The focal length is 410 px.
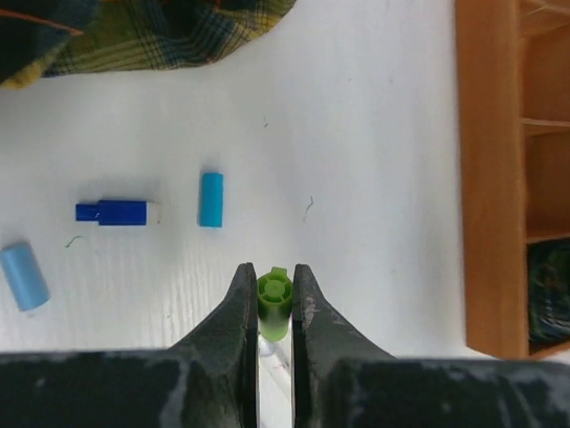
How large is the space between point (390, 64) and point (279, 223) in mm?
142

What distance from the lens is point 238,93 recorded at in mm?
240

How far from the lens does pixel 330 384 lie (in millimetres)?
43

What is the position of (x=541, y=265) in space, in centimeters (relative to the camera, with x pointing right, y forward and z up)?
(18.5, 29.2, -3.7)

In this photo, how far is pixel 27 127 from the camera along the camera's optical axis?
193 mm

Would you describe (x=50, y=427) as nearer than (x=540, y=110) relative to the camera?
Yes

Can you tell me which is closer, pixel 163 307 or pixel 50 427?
pixel 50 427

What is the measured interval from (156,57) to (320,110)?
0.105m

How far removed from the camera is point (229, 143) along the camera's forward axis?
238 mm

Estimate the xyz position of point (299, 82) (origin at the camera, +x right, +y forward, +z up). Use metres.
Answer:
(0.009, 0.258, 0.083)

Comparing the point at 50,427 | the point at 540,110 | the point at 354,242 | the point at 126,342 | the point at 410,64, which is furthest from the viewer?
the point at 540,110

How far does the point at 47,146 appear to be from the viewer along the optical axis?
19.7 centimetres

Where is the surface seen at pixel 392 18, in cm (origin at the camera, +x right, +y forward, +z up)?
(7.6, 29.2, 13.9)

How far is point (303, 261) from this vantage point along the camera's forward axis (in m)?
0.260

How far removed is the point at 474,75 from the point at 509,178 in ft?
0.274

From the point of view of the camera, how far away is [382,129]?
28.9 cm

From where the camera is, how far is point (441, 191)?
0.315m

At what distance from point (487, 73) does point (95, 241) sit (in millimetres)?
283

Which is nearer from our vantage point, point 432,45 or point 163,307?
point 163,307

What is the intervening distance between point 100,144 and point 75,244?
0.052m

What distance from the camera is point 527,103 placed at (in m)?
0.347

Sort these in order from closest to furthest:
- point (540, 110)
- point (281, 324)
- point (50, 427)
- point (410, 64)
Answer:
point (50, 427) → point (281, 324) → point (410, 64) → point (540, 110)
